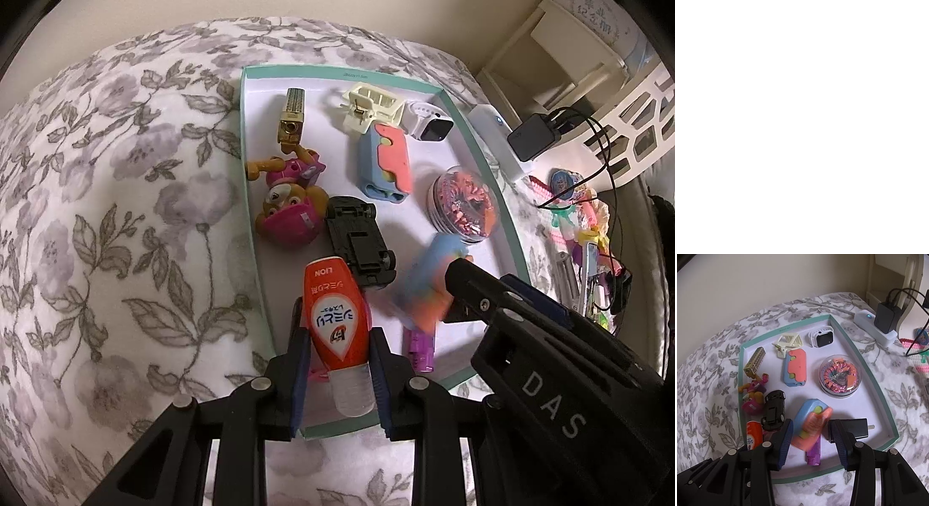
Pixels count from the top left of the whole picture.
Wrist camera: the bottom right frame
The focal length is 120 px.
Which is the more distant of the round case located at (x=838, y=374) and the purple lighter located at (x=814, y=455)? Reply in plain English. Between the purple lighter located at (x=814, y=455) and the round case located at (x=838, y=374), the one that lies farther from the camera is the round case.
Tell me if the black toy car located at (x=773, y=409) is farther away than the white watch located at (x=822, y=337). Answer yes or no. no
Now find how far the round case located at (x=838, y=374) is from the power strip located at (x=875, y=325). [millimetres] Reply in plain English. The distance of the power strip located at (x=875, y=325) from the round case located at (x=838, y=374) is about 161 mm.
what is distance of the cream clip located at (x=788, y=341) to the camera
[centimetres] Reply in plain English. The depth of the cream clip located at (x=788, y=341) is 22.5 cm.
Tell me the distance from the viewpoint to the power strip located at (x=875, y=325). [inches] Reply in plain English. The power strip located at (x=875, y=325) appears at a camera distance of 8.4 in.
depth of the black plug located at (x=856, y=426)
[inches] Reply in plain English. From the lens, the black plug located at (x=856, y=426) is about 5.1 in away.
